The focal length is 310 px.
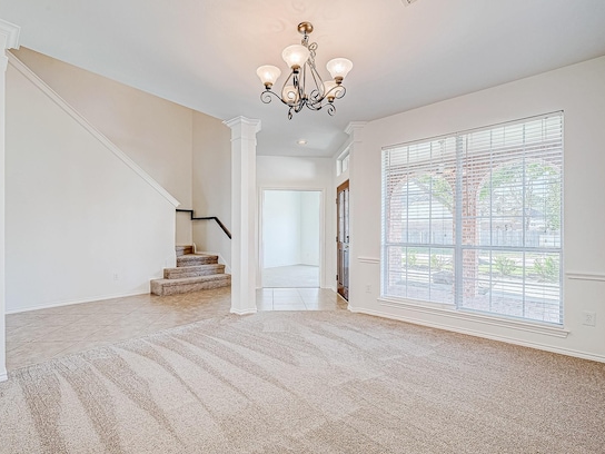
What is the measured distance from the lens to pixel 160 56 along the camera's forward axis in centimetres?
268

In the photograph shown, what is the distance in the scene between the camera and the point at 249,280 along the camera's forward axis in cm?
436

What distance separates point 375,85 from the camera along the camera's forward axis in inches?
132

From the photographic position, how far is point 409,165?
4.15 metres

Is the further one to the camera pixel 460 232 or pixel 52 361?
pixel 460 232

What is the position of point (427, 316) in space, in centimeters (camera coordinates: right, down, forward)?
(152, 110, 395)

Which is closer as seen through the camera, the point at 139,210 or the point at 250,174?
the point at 250,174

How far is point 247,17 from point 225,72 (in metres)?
0.87

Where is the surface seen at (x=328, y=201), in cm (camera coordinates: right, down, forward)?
(51, -51, 641)

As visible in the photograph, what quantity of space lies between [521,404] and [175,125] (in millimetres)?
7901

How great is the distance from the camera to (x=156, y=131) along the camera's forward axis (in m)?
7.14

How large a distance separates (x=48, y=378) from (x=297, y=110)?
113 inches

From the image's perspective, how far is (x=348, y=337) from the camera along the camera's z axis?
3.42m

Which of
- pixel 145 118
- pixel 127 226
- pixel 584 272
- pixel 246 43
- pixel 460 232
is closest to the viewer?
pixel 246 43

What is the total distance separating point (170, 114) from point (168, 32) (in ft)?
18.4

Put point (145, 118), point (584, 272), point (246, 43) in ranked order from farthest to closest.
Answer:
1. point (145, 118)
2. point (584, 272)
3. point (246, 43)

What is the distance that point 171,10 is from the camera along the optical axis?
213 cm

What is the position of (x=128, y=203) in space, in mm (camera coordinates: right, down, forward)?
(-3093, -424, 5354)

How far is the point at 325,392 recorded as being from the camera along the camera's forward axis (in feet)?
7.38

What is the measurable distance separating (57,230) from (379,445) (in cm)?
507

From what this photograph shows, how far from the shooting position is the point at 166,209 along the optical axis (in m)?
5.96

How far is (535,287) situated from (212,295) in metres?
4.46

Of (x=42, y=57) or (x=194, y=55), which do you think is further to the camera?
(x=42, y=57)
